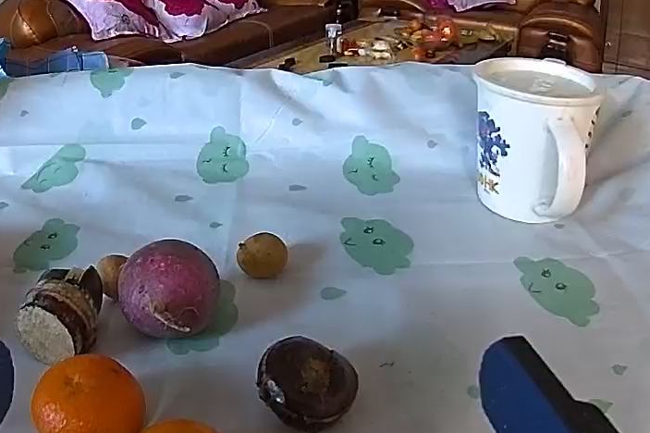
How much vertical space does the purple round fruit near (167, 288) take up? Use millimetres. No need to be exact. I'd say 46 mm.
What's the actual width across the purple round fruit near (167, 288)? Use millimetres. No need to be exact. The purple round fruit near (167, 288): about 49 mm.
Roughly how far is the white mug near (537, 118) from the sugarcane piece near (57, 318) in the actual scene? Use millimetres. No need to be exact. It comes to 300 mm.
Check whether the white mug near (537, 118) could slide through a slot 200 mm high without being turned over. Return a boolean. True
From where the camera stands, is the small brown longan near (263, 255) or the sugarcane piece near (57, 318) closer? It looks like the sugarcane piece is nearer.
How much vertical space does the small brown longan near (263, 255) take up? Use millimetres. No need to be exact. I'd say 20 mm.
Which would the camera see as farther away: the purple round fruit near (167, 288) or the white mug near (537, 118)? That would be the white mug.
